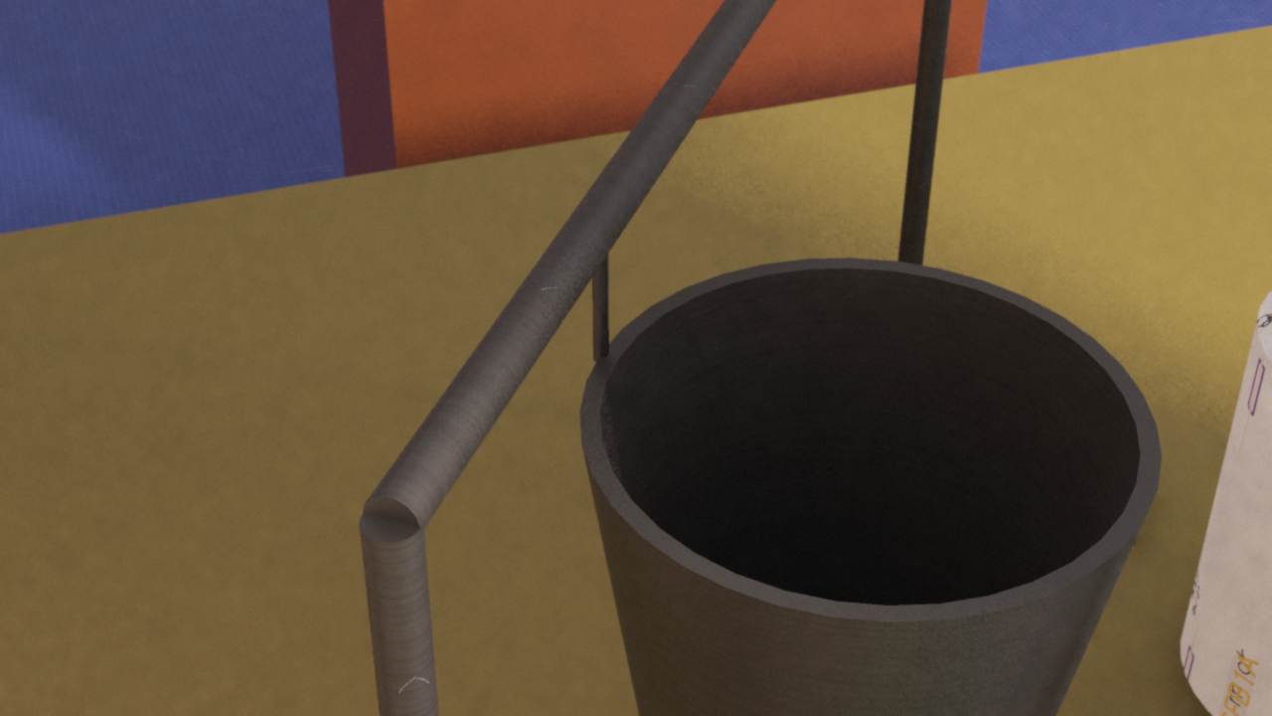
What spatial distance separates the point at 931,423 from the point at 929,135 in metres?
0.241

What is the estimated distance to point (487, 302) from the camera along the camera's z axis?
699mm

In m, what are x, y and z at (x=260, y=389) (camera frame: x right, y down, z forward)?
(-0.126, 0.011, 0.658)

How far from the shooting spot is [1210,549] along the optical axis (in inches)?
20.56

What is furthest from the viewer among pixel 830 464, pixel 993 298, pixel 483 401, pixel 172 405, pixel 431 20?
pixel 431 20

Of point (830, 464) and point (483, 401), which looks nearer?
point (483, 401)

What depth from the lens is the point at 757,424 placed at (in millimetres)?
327

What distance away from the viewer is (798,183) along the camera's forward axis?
2.510 ft

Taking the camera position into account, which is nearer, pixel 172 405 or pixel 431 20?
pixel 172 405

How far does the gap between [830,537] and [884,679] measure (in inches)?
3.17

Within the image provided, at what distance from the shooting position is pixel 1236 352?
67.7cm

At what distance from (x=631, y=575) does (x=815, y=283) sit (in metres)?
0.067

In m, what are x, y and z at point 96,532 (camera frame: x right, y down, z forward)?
(-0.165, 0.053, 0.600)

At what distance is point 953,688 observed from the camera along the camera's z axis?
0.866 ft

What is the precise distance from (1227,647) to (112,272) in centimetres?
41.3

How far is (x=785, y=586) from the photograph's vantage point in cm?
34.4

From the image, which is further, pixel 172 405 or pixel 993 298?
pixel 172 405

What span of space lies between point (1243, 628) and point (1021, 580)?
21.6cm

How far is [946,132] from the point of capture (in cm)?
79.7

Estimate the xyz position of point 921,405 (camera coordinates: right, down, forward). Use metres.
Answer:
(0.047, 0.008, 0.325)

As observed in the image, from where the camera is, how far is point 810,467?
1.094 ft

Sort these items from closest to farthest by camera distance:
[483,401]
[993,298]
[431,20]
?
[483,401] → [993,298] → [431,20]
